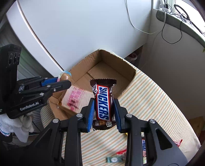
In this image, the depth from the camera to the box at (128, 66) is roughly 8.6 inches.
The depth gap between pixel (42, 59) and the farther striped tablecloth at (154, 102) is 1.4 inches.
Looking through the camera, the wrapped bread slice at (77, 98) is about 8.3 inches away.
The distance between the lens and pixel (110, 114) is 3.9 inches.
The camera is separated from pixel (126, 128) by 2.5 inches.
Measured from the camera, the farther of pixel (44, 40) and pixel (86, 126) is pixel (44, 40).
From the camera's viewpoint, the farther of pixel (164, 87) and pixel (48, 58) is pixel (164, 87).
